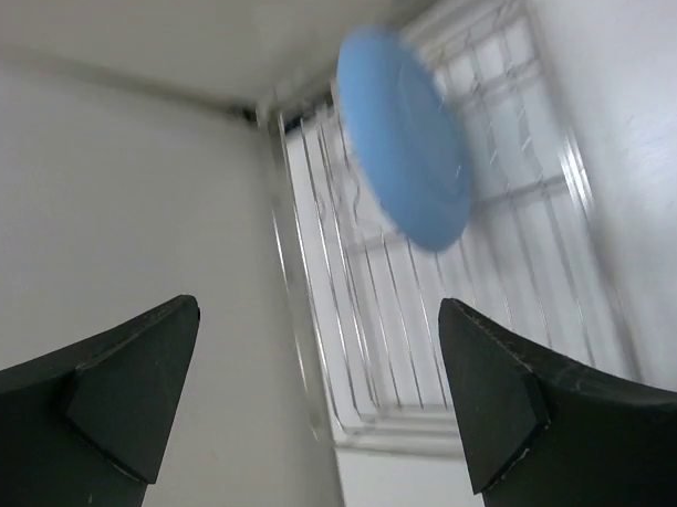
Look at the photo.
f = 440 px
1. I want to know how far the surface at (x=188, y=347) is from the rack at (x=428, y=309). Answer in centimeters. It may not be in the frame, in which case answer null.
38.4
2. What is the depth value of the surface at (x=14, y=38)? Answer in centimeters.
42.3
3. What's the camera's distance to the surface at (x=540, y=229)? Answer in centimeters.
41.0
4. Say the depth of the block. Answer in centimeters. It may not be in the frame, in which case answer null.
null
